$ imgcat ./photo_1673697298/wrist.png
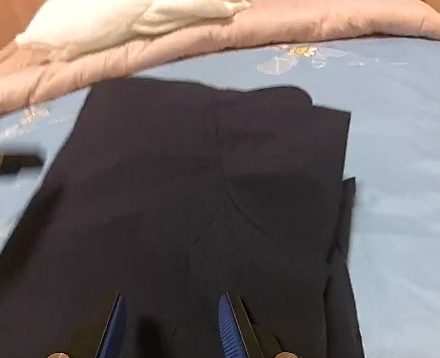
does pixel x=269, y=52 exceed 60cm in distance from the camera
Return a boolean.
false
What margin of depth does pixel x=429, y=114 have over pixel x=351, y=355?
approximately 15.1cm
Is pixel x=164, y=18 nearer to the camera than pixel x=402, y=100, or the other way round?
pixel x=402, y=100
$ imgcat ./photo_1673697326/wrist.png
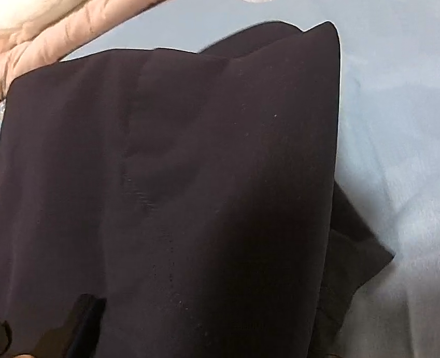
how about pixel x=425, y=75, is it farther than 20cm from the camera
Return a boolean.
false
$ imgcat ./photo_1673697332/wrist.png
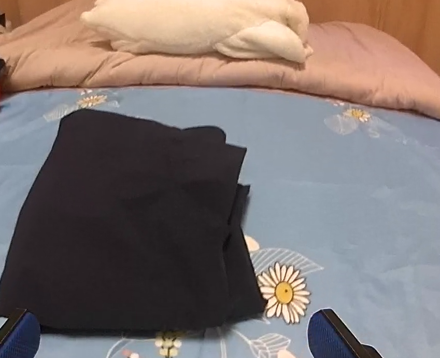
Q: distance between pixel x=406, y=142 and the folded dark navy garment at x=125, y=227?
approximately 47.9cm
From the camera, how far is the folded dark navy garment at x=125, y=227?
approximately 24.6cm
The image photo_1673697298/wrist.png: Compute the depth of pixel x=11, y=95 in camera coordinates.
approximately 57.3cm
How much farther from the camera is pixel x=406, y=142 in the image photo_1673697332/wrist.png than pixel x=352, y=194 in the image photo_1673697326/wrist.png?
36.5cm
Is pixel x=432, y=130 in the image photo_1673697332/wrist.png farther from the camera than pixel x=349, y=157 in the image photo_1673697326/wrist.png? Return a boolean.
true
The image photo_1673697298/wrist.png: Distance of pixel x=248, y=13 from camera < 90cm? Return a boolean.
true
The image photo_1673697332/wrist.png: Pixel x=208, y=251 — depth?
approximately 23.3cm
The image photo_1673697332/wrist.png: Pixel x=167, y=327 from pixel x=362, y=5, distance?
approximately 129.1cm
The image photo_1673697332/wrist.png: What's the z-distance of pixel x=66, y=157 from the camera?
approximately 31.1cm
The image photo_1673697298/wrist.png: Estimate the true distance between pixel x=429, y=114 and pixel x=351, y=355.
approximately 25.8cm
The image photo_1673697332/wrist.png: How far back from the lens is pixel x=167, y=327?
approximately 19.4cm
